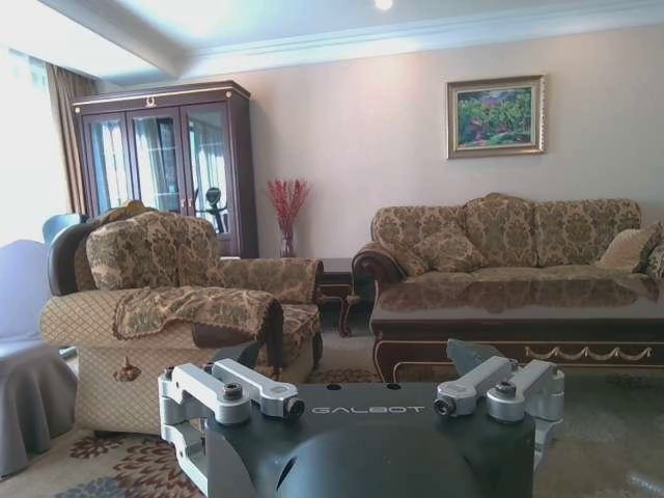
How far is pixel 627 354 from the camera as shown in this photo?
1581 millimetres

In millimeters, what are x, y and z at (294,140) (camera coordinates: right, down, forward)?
(-381, -1064, 3805)

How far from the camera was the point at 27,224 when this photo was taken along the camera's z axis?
340.8cm

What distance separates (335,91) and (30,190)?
9.062 feet

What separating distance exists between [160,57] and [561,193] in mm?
3734

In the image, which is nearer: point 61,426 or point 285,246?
point 61,426

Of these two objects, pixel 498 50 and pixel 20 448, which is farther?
pixel 498 50

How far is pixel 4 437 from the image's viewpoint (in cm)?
156.2

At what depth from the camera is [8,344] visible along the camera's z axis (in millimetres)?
1797

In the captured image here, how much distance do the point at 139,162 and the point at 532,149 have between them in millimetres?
3464

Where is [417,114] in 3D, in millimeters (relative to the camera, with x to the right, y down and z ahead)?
(727, -1236, 3598)

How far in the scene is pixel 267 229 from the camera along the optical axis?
394.5 centimetres

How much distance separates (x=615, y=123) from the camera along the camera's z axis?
3344 millimetres

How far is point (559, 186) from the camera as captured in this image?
3.471 m

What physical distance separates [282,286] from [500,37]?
282.7 cm

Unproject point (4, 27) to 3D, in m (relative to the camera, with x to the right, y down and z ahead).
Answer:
(-2.310, -1.589, 2.840)

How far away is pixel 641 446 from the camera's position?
62.34 inches

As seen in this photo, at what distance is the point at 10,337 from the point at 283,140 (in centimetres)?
262.5

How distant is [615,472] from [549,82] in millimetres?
3057

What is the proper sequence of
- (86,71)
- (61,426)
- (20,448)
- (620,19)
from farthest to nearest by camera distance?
1. (86,71)
2. (620,19)
3. (61,426)
4. (20,448)

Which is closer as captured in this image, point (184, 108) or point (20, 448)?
point (20, 448)

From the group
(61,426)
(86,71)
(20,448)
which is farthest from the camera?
(86,71)

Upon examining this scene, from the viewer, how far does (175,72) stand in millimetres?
3874
